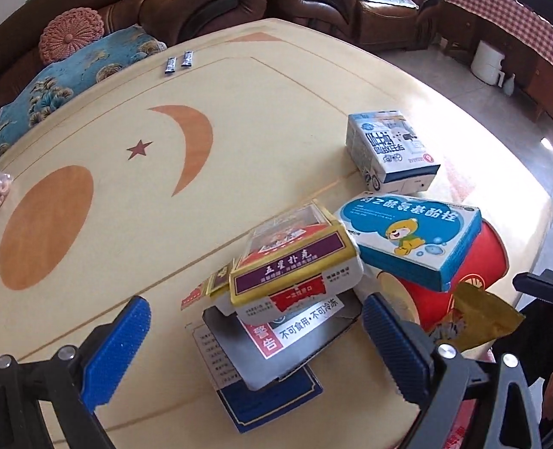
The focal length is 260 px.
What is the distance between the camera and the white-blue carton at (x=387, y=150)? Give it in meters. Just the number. 0.213
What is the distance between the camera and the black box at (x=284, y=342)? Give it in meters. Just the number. 0.127
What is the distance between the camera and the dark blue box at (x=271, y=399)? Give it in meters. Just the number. 0.138
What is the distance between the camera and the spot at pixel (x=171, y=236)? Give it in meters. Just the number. 0.228
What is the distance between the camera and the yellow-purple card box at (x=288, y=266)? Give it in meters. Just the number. 0.116
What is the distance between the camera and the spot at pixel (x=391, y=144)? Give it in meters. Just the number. 0.217
